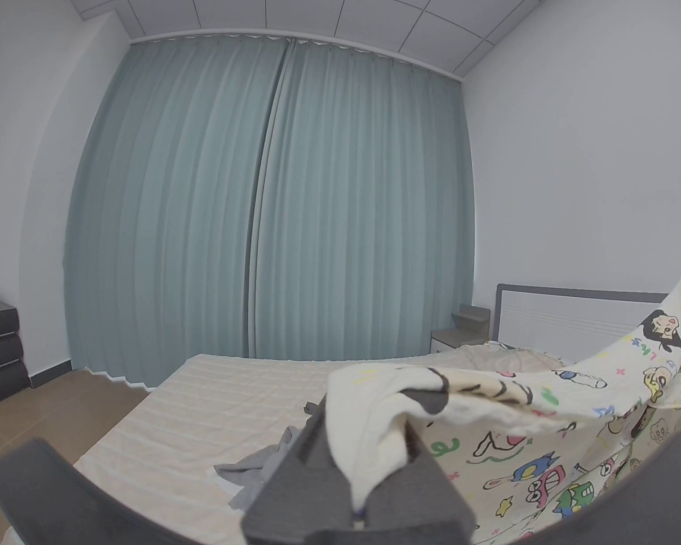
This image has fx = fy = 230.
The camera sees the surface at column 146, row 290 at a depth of 4ft.
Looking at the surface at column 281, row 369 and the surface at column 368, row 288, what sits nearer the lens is the surface at column 281, row 369.
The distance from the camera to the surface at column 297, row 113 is 5ft.
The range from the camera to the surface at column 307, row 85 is 5ft.
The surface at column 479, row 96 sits 5ft from the camera.
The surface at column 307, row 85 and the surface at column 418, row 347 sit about 7ft from each other.
